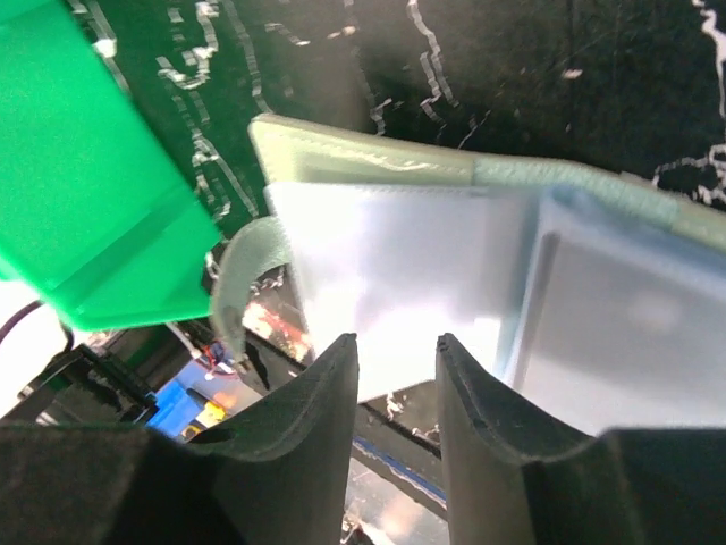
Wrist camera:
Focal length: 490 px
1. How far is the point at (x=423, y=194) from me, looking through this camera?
11.4 centimeters.
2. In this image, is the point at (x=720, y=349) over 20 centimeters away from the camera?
No.
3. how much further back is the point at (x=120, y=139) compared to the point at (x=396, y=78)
9.5 centimeters.
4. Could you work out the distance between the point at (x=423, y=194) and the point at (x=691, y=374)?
7.2 centimeters.
